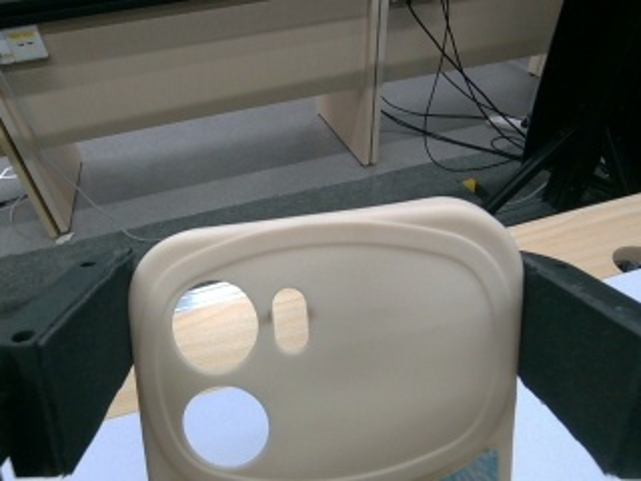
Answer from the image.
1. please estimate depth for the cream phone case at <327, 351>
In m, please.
0.092
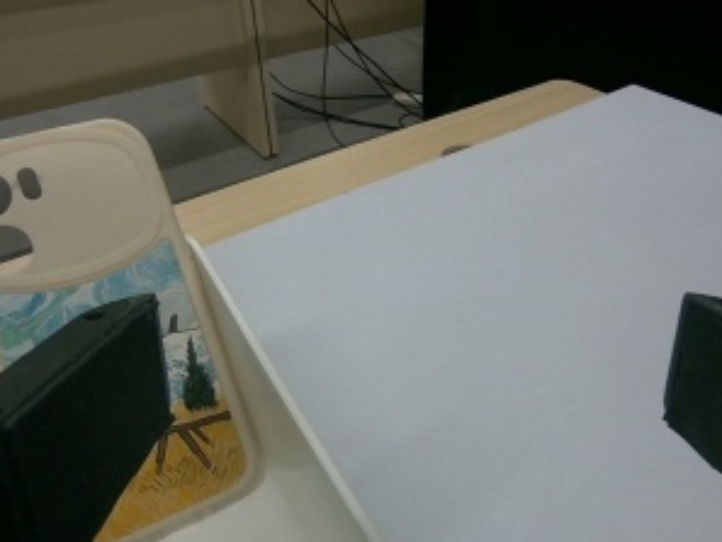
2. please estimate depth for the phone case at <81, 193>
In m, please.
0.209
